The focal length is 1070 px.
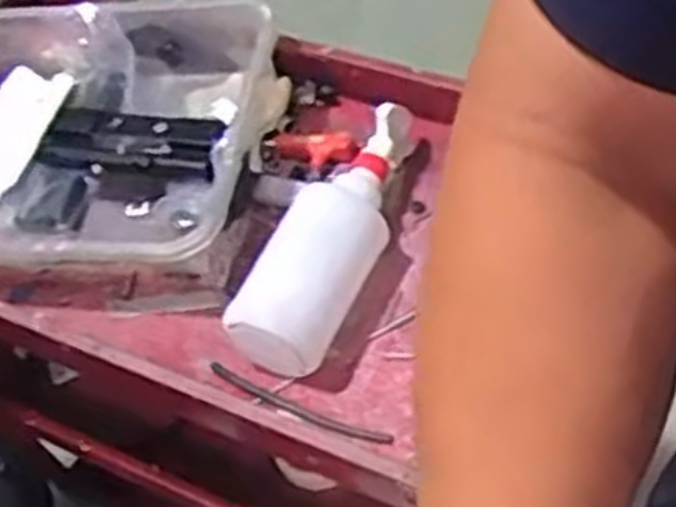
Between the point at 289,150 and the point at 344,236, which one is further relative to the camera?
the point at 289,150

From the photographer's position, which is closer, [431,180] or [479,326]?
[479,326]

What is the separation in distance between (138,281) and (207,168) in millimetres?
114

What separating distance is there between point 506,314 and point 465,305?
0.01 meters

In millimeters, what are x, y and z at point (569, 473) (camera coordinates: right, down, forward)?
(73, 70, 332)

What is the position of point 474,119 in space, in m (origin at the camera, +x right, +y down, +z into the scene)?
(0.042, -0.041, 0.324)

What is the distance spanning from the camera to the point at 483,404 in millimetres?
326

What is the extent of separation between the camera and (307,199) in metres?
0.85

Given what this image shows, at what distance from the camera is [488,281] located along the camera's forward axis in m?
0.32

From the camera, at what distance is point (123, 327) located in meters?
0.89

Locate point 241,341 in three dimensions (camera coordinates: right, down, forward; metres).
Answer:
(-0.072, 0.066, 0.813)

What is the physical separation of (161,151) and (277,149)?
101 mm

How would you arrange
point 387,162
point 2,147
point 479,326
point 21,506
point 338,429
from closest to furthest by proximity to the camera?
point 479,326 < point 338,429 < point 387,162 < point 2,147 < point 21,506

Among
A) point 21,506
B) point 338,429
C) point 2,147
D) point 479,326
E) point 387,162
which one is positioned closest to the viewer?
point 479,326

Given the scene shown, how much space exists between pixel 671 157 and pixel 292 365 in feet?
1.78

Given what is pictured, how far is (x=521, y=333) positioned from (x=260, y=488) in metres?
0.77

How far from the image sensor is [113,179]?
95.9cm

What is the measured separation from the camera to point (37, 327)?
34.43 inches

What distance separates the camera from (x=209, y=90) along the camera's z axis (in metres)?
1.03

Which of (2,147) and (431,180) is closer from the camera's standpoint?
(431,180)

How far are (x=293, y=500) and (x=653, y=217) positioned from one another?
785mm

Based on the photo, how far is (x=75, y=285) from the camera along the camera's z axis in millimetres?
940

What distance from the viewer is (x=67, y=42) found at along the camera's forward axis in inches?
40.57
